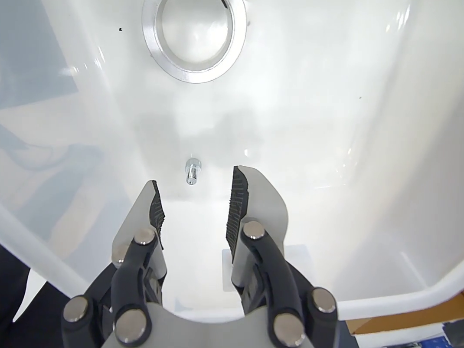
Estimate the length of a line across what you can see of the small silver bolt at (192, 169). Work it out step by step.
Physical span: about 2.3 cm
Endpoints: (191, 185), (193, 157)
Span in the image = sqrt((193 - 191)^2 + (185 - 157)^2) = 28 px
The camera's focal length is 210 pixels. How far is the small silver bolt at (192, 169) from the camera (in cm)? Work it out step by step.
Depth = focal length * physical span / span in the image = 210 * 2.3 / 28 = 17.2 cm
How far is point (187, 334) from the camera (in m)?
0.06
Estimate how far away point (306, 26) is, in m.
0.11
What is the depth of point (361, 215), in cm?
21.2
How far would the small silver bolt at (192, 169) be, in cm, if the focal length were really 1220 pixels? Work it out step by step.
Depth = focal length * physical span / span in the image = 1220 * 2.3 / 28 = 100.2 cm
